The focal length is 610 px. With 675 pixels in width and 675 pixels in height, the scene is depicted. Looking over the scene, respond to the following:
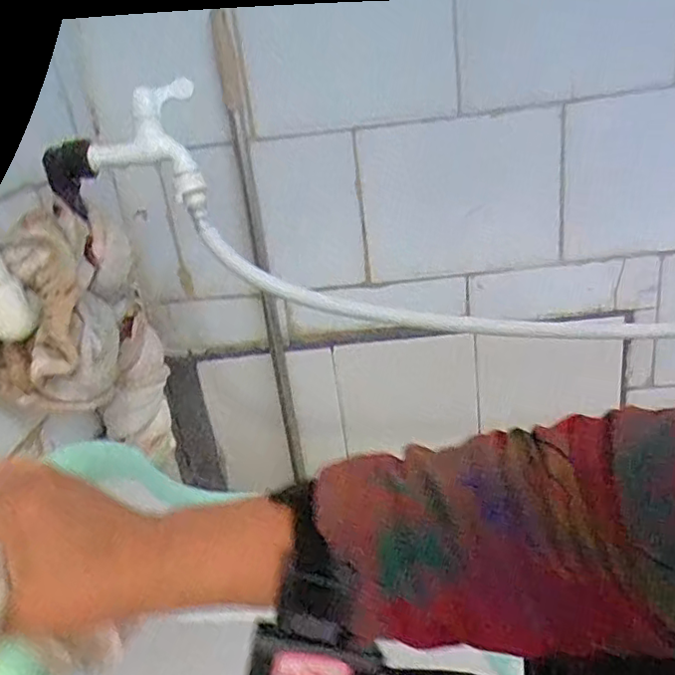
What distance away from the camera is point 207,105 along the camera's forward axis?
0.73 meters

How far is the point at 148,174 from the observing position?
77.4cm

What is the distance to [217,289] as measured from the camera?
83.8 cm

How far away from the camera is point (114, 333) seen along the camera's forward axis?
0.59m

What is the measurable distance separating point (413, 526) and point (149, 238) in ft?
2.13

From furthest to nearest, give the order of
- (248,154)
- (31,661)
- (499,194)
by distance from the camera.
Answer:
(499,194), (248,154), (31,661)

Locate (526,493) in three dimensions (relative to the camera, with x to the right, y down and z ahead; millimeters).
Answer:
(87, 72, 284)

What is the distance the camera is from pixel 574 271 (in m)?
0.79

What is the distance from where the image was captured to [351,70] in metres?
1.13

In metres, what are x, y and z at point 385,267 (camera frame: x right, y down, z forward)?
(0.102, -0.149, 1.301)

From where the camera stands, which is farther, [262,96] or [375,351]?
[262,96]

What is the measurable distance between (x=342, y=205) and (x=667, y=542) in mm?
644

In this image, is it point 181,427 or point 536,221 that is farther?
point 536,221

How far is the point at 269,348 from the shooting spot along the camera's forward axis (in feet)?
2.86

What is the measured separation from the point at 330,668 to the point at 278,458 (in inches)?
24.72

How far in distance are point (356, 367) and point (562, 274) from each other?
12.39 inches

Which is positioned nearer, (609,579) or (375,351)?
(609,579)

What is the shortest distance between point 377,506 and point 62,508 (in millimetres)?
156

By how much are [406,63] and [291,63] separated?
0.48m

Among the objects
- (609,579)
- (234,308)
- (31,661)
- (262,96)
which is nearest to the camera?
(609,579)

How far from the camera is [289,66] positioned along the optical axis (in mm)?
1336

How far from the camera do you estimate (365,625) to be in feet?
0.99

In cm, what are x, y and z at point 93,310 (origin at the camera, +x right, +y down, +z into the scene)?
(-21.8, -2.4, 54.8)
